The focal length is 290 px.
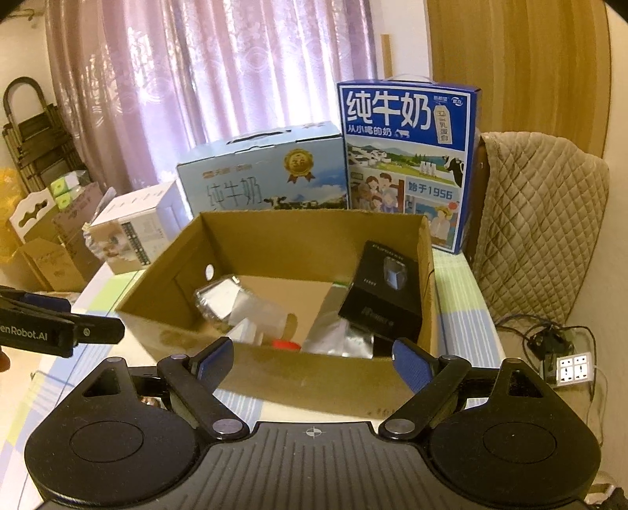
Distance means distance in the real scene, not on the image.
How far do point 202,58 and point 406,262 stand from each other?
4.301 ft

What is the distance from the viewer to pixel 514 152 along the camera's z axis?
0.425 meters

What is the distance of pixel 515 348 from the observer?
2.072 feet

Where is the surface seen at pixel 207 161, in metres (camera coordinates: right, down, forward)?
(-0.167, -0.173, 0.418)

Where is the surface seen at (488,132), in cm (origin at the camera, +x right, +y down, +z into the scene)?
(33.3, -26.7, 44.4)

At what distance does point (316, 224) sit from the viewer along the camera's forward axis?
1.276 ft

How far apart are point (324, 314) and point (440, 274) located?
0.687 feet

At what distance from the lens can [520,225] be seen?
49.0 centimetres

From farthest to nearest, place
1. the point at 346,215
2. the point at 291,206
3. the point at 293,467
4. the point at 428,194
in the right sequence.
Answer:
1. the point at 291,206
2. the point at 428,194
3. the point at 346,215
4. the point at 293,467

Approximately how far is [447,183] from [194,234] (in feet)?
1.274

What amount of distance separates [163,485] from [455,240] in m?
0.498

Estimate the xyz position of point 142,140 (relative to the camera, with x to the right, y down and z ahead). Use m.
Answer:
(-0.923, -0.707, 1.273)

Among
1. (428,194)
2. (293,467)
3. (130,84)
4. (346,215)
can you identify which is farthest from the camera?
(130,84)

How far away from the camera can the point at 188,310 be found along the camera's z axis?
1.339 ft

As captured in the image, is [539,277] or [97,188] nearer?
[539,277]

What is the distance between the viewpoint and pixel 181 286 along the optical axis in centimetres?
39.0

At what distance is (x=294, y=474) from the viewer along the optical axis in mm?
44

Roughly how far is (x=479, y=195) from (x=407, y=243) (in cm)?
25.6

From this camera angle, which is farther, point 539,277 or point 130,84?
point 130,84

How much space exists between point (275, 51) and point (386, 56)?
638mm

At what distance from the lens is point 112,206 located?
0.519 metres

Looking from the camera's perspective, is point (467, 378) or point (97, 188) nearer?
point (467, 378)

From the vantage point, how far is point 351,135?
454 mm
